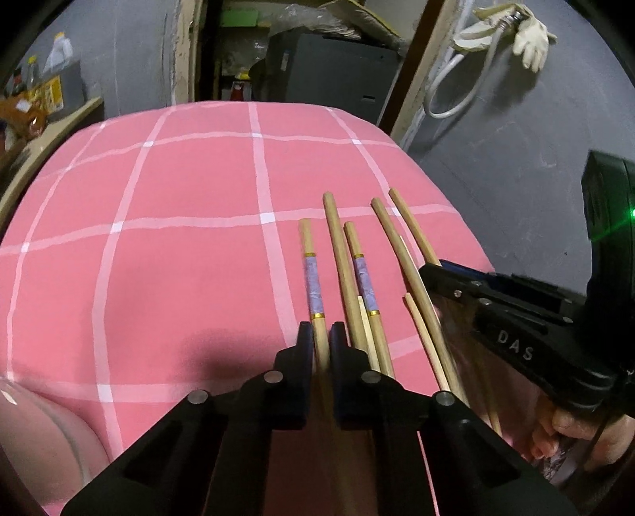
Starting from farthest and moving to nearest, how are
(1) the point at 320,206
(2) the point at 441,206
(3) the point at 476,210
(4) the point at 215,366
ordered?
(3) the point at 476,210
(2) the point at 441,206
(1) the point at 320,206
(4) the point at 215,366

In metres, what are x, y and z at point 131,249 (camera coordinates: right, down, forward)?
(-0.114, -0.011, 0.115)

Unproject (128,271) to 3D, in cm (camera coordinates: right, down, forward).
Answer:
(-10.9, 0.2, 10.8)

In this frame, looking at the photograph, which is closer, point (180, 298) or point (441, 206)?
point (180, 298)

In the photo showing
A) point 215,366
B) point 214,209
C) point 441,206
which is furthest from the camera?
point 441,206

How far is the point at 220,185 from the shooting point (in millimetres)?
160

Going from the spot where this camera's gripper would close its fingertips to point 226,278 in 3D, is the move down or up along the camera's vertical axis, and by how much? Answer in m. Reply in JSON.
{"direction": "up", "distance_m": 0.029}

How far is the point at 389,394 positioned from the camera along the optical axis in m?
0.068

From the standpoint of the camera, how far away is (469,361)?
0.129 m

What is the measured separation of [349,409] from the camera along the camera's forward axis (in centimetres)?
6.6

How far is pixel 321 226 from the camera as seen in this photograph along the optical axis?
0.163 meters

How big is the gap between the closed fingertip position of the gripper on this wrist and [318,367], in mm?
23

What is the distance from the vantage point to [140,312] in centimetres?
10.1

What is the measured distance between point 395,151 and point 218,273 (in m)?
0.237

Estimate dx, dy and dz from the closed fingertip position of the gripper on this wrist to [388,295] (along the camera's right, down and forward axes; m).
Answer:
(0.043, -0.018, 0.016)

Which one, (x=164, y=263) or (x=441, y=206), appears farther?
(x=441, y=206)

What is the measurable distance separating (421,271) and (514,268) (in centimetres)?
61.0

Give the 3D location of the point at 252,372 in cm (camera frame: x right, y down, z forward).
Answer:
(-3.1, 4.9, 10.4)

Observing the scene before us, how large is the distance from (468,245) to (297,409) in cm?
20.8

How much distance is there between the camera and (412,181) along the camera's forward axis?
22.5cm

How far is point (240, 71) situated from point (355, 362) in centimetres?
189.3

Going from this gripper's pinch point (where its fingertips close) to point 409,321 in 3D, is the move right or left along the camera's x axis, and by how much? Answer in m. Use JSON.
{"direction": "right", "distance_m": 0.055}

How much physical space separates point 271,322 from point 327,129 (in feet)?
0.729

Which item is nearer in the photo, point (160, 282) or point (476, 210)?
point (160, 282)

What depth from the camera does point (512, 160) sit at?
46.8 centimetres

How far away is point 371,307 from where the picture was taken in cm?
13.2

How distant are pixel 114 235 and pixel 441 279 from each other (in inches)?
8.39
